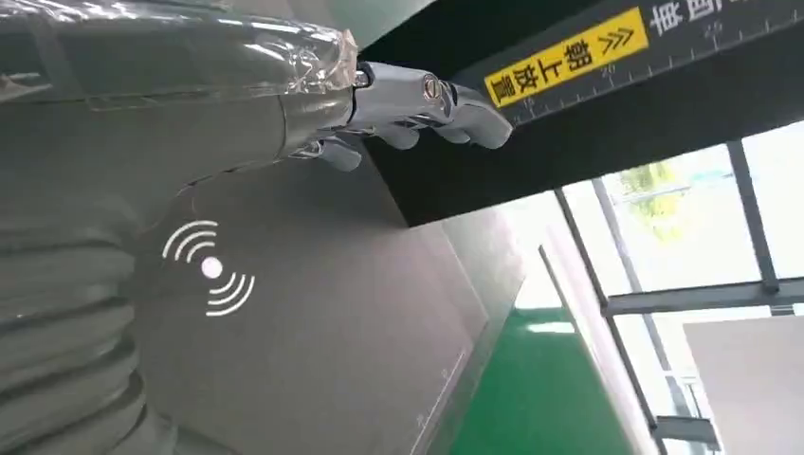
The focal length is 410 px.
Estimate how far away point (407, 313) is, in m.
0.33
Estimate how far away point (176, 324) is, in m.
0.20
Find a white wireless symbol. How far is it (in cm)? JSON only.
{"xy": [196, 234], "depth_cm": 21.6}
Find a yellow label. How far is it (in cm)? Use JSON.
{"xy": [615, 38], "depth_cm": 21.6}
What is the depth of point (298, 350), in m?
0.25
